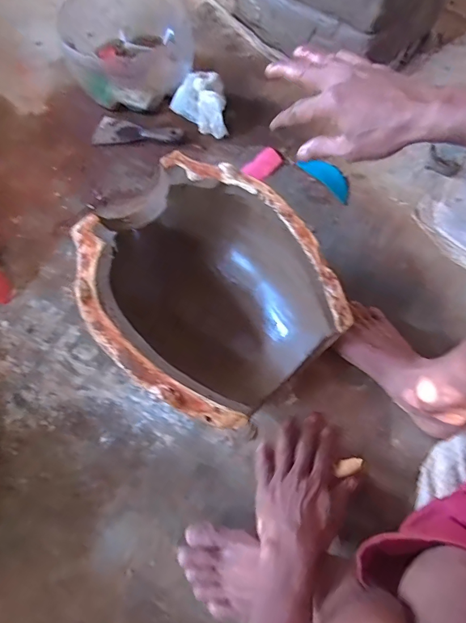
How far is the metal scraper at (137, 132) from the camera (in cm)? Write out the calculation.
Edges: (94, 131), (183, 131)
Actual size ≈ 17.5 cm
Size in the image = 183 - 94 = 89 px
Focal length ≈ 390 px
Depth = focal length × actual size / size in the image = 390 × 17.5 / 89 = 76.7 cm
